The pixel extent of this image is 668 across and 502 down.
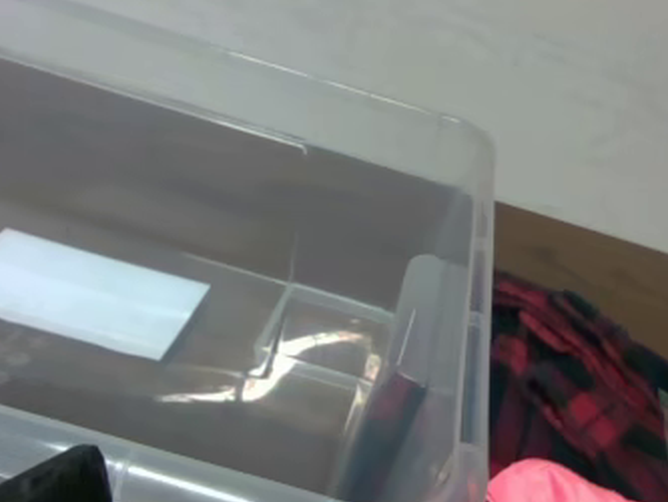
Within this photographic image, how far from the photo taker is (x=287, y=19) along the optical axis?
581mm

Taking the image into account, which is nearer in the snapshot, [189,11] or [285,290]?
[285,290]

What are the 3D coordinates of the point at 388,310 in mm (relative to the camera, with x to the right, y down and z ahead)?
(34, 36, 395)

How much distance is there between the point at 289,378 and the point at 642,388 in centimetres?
19.3

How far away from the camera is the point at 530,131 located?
0.572 m

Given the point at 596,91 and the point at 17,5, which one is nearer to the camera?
the point at 17,5

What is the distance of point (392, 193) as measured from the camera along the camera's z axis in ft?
1.139

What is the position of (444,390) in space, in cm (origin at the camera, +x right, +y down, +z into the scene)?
(3.0, 3.8, 17.3)

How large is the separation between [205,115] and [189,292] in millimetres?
97

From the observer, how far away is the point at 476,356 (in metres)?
0.173

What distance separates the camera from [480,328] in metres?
0.184

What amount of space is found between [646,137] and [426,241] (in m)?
0.311

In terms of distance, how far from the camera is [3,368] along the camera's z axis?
0.314 m

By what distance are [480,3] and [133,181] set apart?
1.060ft

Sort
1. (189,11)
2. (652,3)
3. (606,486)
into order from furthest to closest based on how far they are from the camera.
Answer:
(189,11) > (652,3) > (606,486)

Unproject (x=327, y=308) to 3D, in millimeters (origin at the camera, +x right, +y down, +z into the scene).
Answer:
(-2, 34, 391)

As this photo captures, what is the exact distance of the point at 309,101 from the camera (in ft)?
1.102

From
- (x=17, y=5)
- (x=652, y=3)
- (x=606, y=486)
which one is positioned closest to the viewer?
(x=606, y=486)

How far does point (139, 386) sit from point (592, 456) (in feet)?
0.692

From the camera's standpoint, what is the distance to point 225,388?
32.7 cm

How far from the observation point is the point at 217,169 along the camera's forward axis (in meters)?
0.369

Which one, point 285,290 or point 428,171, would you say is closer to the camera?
point 428,171

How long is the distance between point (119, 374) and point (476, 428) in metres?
0.218
